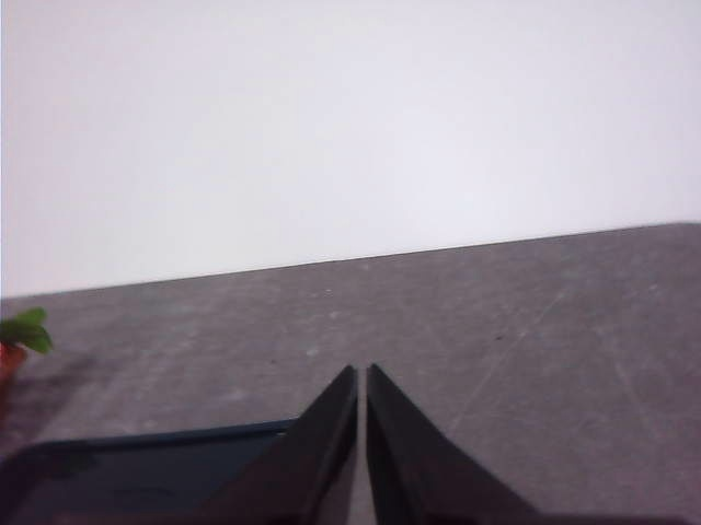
the black tray @ [133, 476] above/below tool axis (wrist cam) ... down by 19.5 centimeters
the black tray @ [133, 476] side-to-side offset relative to the gripper ... left by 15.9 centimeters
forward gap from fingertips along the tool axis to the black tray @ [133, 476] ... 16.6 centimeters
